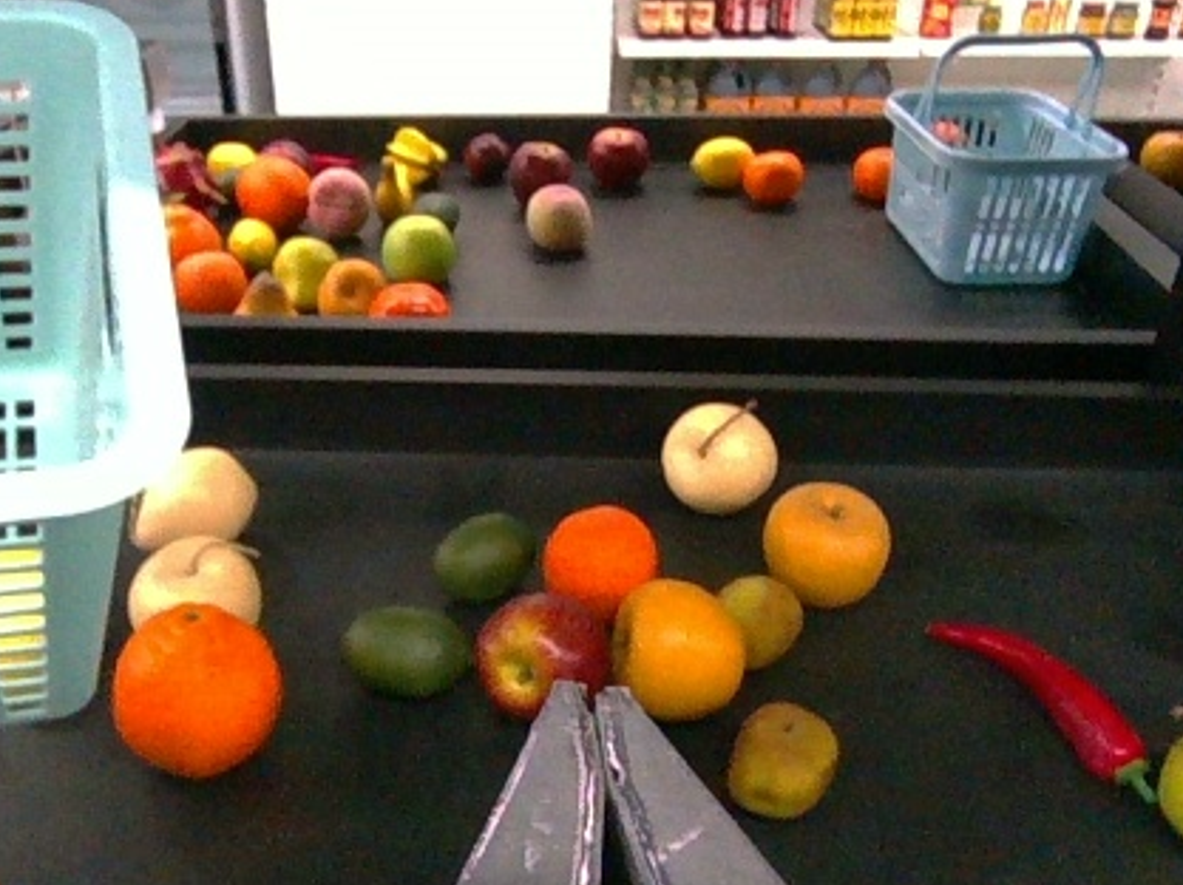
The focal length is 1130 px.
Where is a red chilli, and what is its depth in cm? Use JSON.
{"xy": [1085, 713], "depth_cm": 67.4}
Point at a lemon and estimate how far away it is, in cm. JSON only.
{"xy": [719, 163], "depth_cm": 164.7}
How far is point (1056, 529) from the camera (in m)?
0.869
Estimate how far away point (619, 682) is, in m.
0.689
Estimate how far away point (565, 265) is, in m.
1.400
